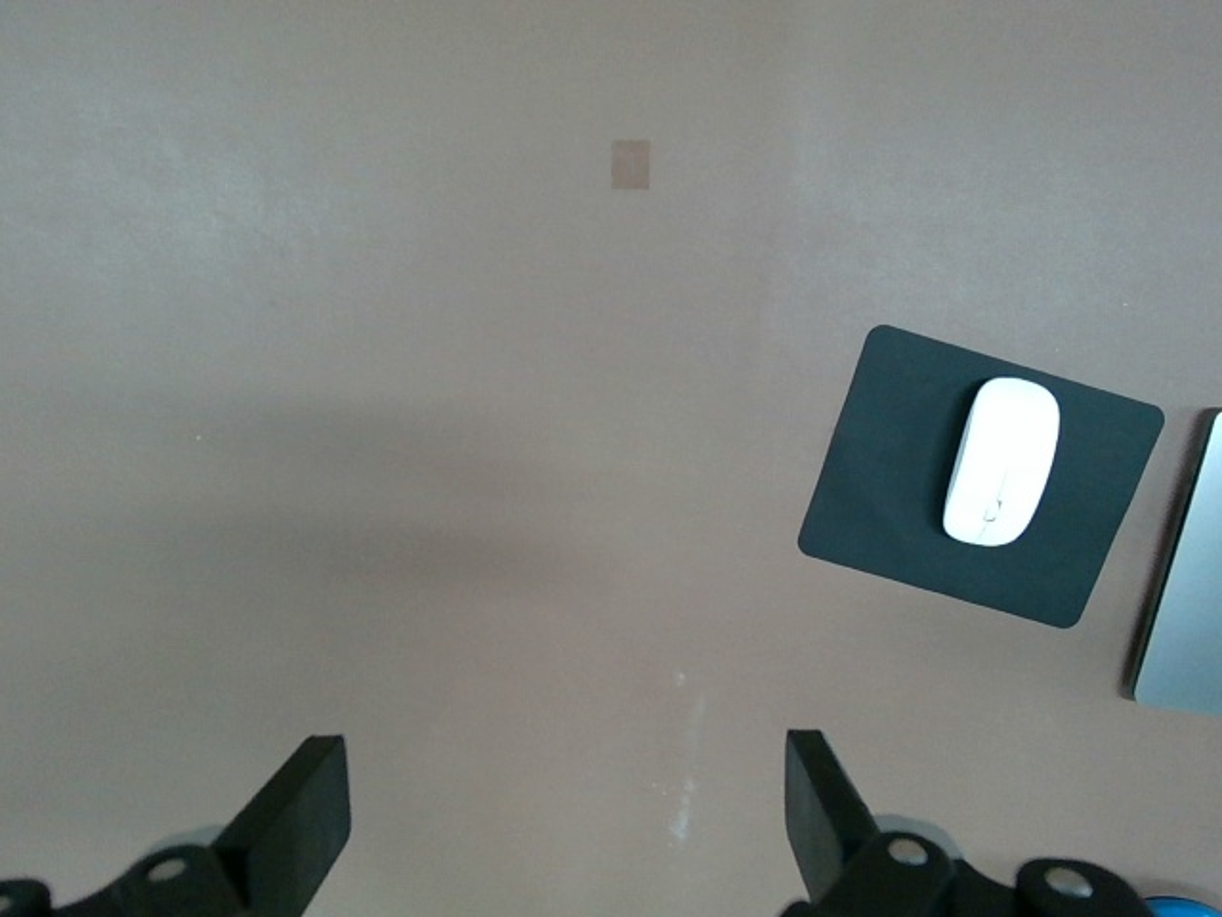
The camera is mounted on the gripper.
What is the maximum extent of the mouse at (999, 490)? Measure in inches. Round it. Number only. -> 4
